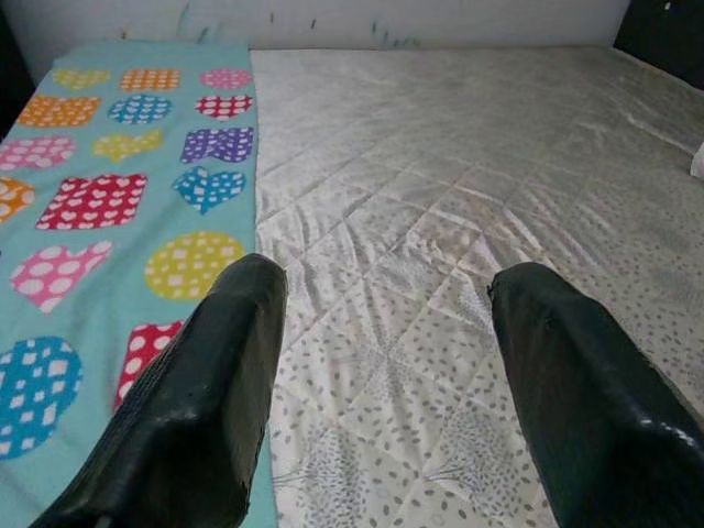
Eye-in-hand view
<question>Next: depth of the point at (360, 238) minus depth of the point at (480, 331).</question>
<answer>Roughly 4.9 inches.</answer>
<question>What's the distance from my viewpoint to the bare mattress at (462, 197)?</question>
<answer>Roughly 31.5 inches.</answer>
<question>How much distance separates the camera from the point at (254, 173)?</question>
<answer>Roughly 32.0 inches.</answer>
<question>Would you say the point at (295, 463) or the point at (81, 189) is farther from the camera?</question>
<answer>The point at (81, 189).</answer>
